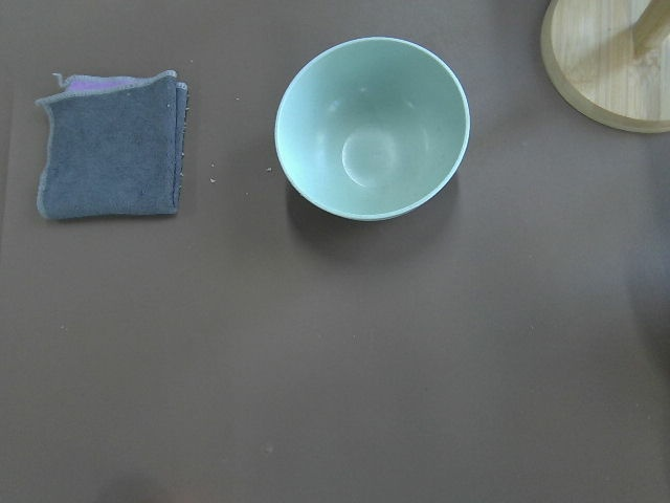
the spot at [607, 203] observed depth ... 0.35 m
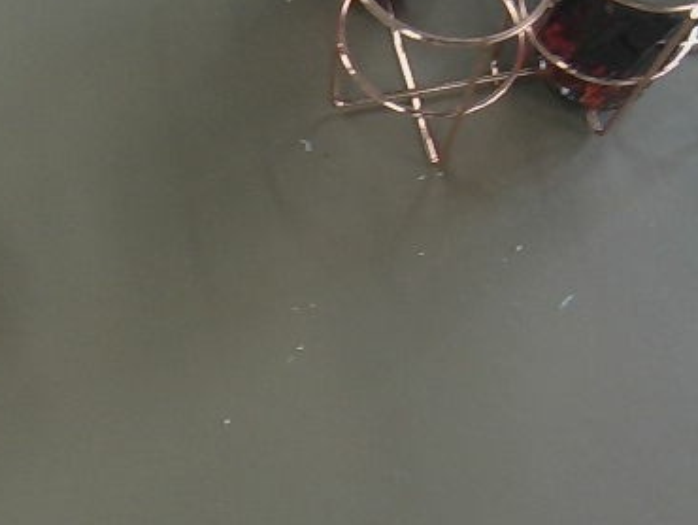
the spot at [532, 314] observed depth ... 0.43 m
